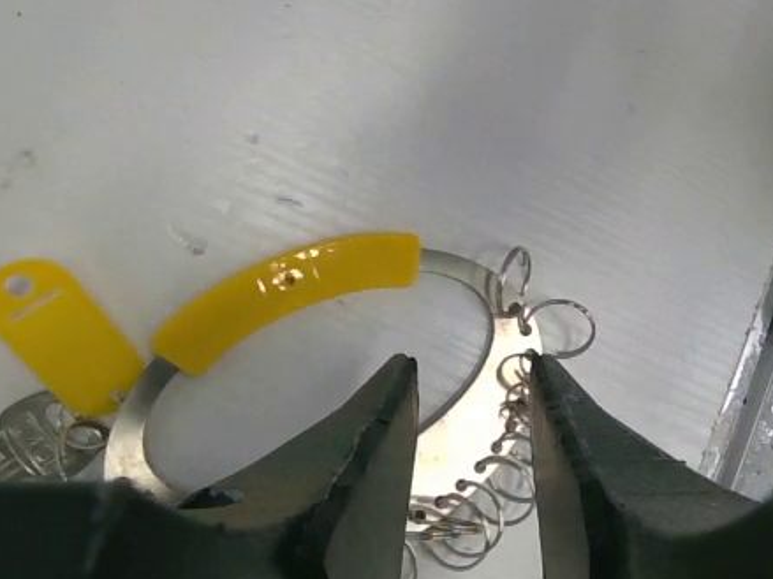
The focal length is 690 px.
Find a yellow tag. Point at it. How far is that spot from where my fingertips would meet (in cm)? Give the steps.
Where the fingertips would meet: at (476, 368), depth ≈ 14.9 cm
Yellow tag: at (43, 314), depth ≈ 18.5 cm
Ahead = object depth − fingertip depth = 18.5 − 14.9 = 3.6 cm
Right of the fingertips ≈ -11.7 cm
Down from the fingertips ≈ -1.0 cm
Total distance = √(ahead² + right² + down²) = √(3.6² + (-11.7)² + (-1.0)²) = 12.3 cm
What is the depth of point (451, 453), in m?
0.219
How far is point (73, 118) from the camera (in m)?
0.190
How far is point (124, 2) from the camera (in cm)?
19.4
